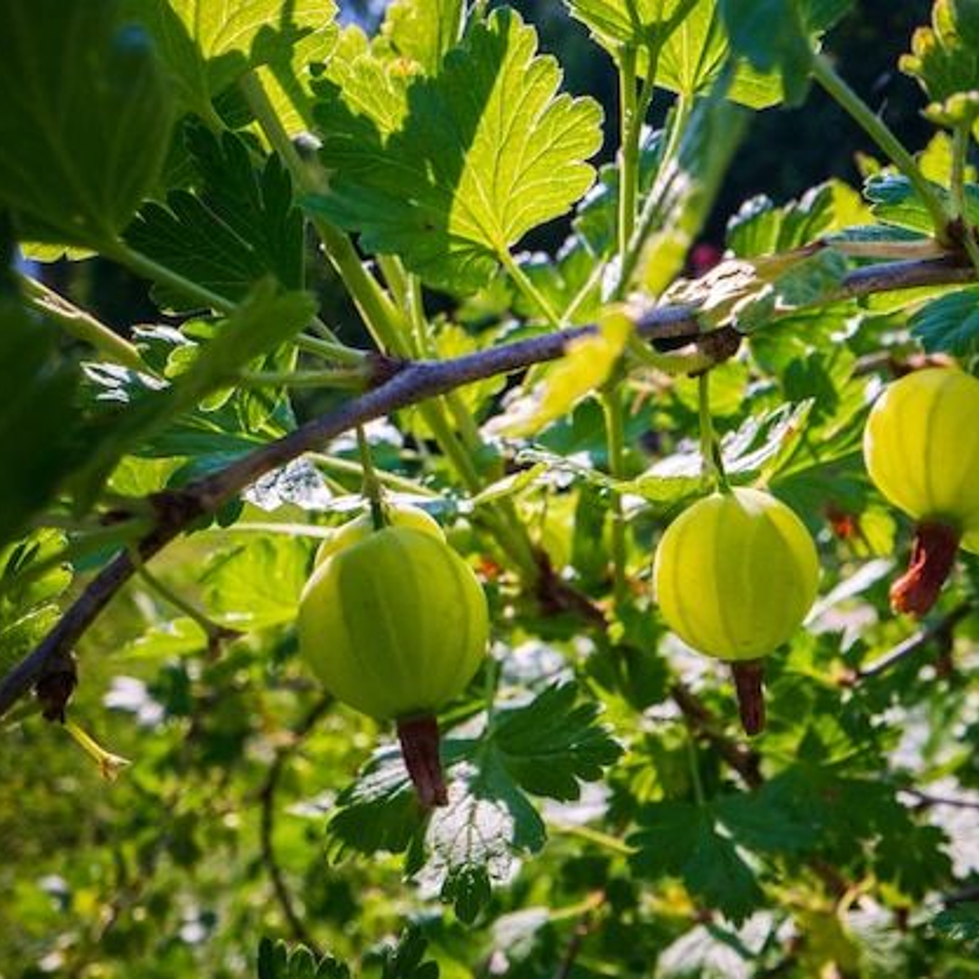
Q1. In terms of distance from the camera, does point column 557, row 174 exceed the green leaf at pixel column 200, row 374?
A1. Yes

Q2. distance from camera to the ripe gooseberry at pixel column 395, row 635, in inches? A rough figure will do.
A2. Around 5 in

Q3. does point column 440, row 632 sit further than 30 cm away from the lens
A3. No

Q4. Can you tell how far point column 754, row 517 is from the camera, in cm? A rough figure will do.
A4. Around 13 cm

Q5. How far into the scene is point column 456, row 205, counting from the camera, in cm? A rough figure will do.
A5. Around 16 cm

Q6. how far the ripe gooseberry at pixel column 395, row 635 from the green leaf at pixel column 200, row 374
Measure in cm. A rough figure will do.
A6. Around 3 cm

